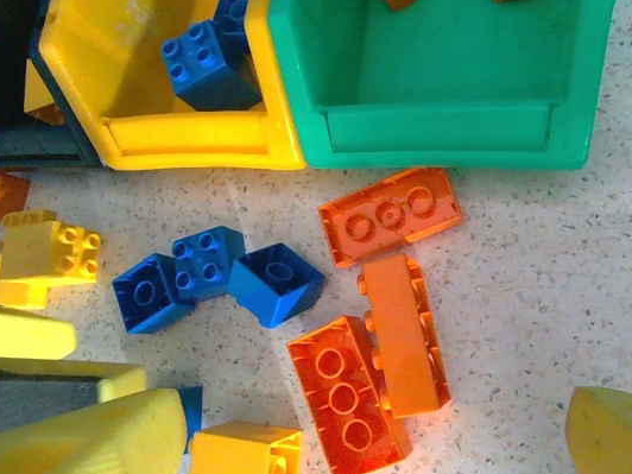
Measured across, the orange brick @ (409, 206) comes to 0.033 meters.
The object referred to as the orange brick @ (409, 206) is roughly 0.064 meters long.
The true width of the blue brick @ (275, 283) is 0.038 meters.
